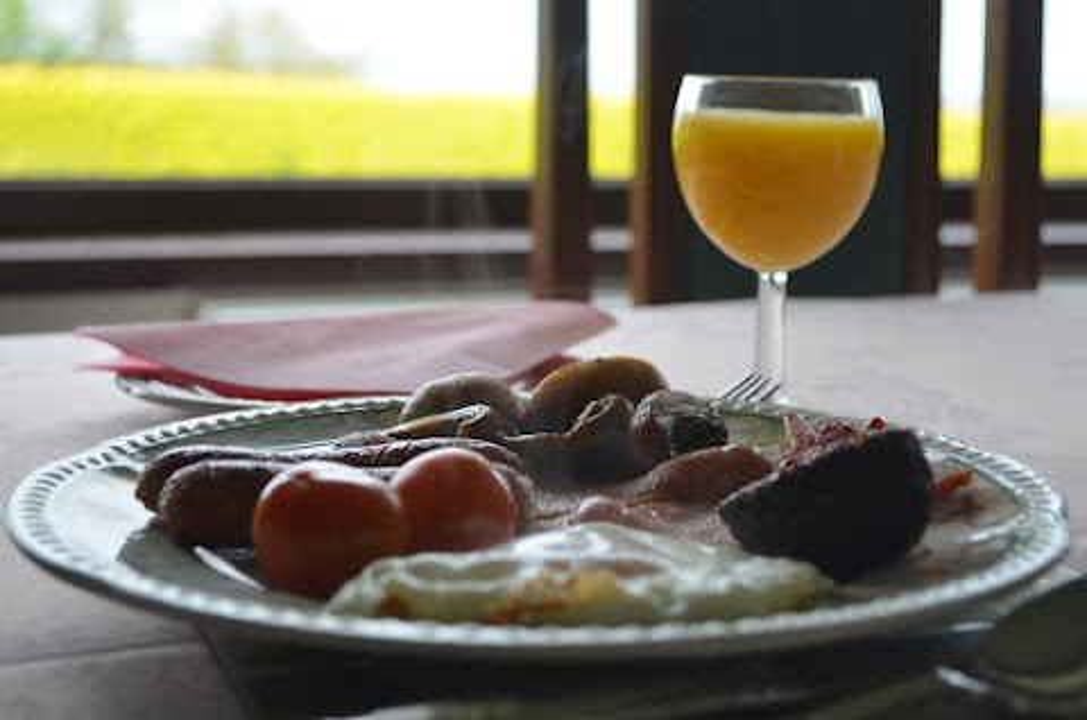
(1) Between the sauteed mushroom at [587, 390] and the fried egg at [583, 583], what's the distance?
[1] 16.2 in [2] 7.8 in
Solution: 2
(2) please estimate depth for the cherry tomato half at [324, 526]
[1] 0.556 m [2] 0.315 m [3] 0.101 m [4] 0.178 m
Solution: 1
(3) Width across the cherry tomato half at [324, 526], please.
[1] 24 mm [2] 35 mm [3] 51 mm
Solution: 2
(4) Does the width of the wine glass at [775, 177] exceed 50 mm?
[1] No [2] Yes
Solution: 2
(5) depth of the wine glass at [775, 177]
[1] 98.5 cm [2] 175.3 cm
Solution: 1
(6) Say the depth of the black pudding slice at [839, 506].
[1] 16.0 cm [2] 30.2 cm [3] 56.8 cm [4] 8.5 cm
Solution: 3
